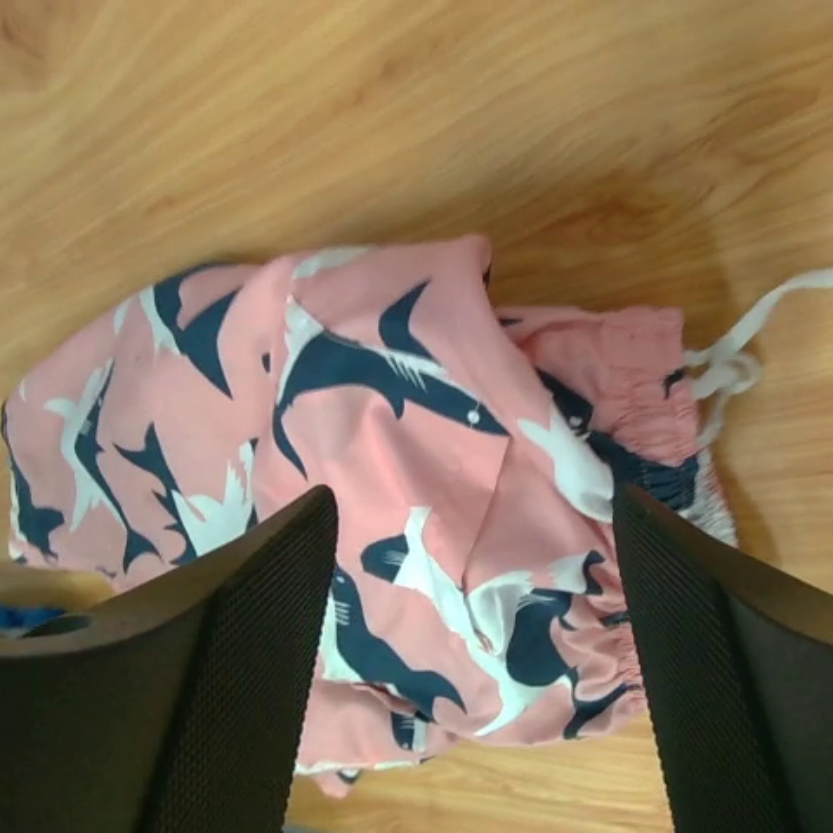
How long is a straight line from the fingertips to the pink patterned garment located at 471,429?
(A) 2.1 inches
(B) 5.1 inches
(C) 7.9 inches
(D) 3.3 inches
A
